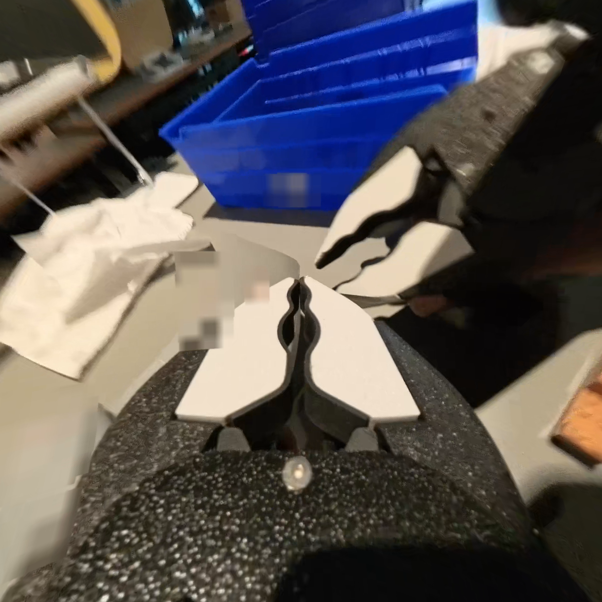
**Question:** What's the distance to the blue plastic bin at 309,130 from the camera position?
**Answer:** 8.2 inches

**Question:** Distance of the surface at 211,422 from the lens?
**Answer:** 2.4 inches

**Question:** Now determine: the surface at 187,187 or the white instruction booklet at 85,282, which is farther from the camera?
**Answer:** the surface at 187,187

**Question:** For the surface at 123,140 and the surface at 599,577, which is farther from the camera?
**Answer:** the surface at 123,140

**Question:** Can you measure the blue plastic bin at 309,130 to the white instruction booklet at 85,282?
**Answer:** 10.3 inches

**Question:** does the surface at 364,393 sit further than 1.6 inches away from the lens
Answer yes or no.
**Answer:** yes

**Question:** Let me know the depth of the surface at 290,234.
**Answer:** 11.0 inches

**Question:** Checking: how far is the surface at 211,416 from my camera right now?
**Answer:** 2.5 inches

